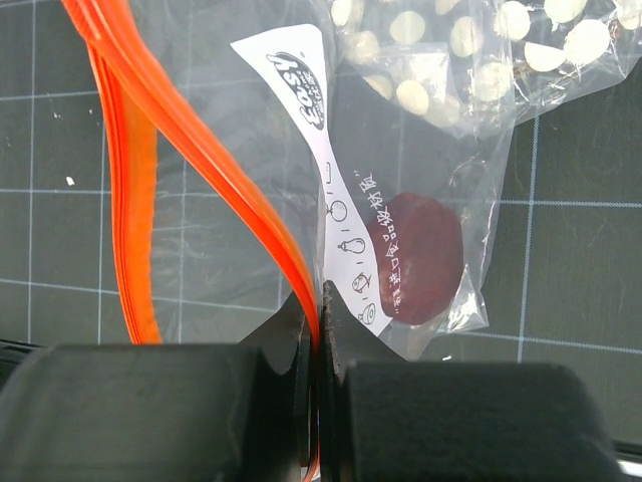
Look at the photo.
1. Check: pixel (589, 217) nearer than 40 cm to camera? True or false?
true
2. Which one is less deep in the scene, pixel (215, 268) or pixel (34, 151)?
pixel (215, 268)
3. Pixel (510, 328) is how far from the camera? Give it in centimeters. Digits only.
31.5
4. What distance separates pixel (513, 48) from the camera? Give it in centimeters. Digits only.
29.8
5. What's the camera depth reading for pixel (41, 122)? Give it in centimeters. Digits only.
44.7
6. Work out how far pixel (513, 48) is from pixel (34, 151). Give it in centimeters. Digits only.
50.6
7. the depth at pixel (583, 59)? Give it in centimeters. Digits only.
29.0
